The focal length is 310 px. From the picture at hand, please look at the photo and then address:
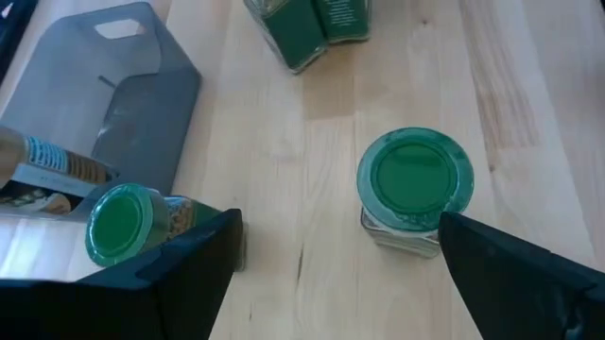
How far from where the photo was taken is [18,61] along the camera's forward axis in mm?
443

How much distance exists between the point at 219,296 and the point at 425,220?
76mm

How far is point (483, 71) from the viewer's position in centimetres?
23.9

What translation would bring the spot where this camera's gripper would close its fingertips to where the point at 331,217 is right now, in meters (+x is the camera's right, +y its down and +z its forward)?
(0.010, 0.015, 0.124)

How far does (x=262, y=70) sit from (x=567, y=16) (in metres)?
0.26

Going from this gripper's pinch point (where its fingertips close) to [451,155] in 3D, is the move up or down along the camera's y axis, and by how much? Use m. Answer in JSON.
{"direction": "up", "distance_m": 0.026}

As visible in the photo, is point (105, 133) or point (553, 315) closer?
point (553, 315)

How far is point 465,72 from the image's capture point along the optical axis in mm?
242

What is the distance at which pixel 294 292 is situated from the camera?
222mm

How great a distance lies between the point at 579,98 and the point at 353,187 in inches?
6.67

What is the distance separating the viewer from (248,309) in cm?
22.8

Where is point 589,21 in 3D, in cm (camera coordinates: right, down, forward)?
(21.4, -11.4, 22.8)

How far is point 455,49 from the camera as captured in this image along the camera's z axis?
25.2 cm

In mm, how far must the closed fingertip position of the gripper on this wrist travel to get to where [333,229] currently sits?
123

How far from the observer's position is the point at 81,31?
0.996 feet

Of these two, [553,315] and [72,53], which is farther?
[72,53]

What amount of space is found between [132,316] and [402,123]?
0.744 feet

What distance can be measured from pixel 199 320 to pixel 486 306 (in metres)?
0.08

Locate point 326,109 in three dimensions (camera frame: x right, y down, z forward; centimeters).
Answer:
(1.9, -5.6, 26.8)

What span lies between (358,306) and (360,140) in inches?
4.91

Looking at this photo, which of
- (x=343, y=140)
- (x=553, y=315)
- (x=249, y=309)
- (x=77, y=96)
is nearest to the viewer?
(x=553, y=315)

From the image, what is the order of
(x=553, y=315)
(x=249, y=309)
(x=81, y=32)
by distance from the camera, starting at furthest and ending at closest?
(x=81, y=32)
(x=249, y=309)
(x=553, y=315)

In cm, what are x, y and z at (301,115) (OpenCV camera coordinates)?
(-0.4, -5.1, 27.3)

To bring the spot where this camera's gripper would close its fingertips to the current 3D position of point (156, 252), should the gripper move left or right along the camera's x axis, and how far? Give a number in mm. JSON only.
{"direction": "left", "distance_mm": 46}

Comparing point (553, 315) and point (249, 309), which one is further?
point (249, 309)

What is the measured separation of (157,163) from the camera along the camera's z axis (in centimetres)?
25.7

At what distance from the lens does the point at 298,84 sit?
0.29m
